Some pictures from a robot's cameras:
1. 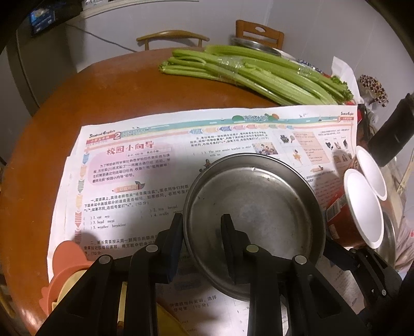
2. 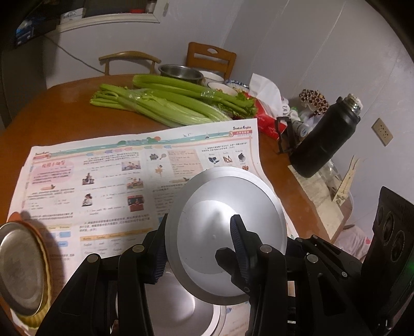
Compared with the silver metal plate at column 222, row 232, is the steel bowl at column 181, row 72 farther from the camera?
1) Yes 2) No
1)
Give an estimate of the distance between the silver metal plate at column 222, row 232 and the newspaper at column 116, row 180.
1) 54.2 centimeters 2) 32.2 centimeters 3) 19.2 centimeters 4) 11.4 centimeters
3)
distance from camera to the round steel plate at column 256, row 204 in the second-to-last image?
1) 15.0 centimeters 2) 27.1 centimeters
1)
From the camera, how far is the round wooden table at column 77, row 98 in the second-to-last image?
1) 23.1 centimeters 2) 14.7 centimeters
1)
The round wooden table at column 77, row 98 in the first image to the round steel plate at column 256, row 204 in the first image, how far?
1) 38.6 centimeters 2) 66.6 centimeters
1)
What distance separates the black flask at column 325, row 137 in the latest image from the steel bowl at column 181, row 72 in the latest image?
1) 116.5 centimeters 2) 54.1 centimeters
2)
